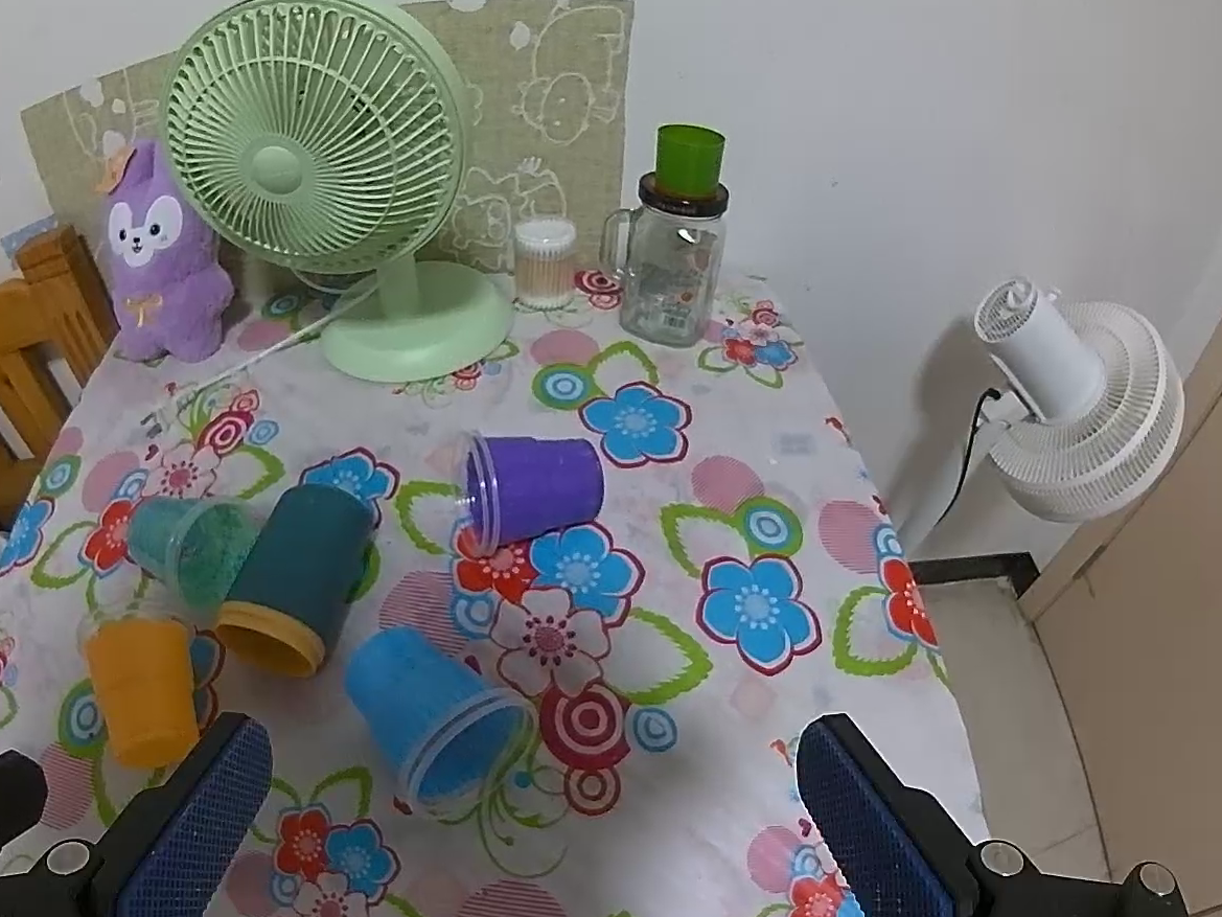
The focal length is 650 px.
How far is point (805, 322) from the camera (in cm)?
68.6
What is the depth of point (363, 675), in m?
0.31
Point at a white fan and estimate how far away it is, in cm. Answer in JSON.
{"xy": [1068, 358], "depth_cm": 48.8}
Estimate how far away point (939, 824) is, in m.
0.07
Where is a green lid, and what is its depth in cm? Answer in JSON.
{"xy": [691, 150], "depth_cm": 40.6}
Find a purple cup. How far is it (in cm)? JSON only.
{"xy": [523, 485], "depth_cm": 36.9}
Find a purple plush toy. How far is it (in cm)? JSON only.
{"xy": [174, 287], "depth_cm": 49.2}
